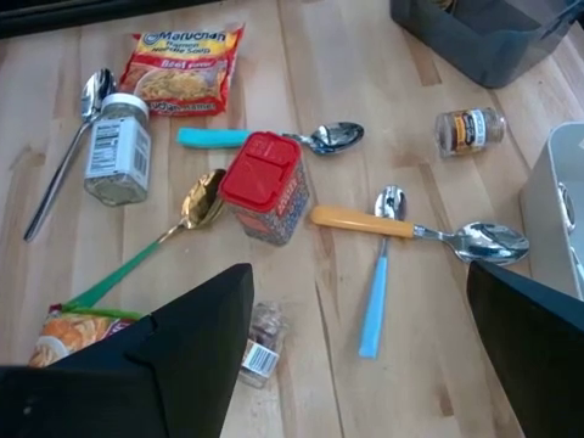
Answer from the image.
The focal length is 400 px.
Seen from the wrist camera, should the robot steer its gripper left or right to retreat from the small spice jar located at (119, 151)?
right
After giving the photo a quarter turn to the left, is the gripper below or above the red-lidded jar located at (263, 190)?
above
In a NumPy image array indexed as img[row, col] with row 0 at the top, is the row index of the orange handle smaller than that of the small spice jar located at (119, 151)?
no
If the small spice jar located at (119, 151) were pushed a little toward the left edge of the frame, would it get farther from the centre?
yes
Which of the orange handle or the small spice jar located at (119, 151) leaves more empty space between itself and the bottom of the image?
the small spice jar
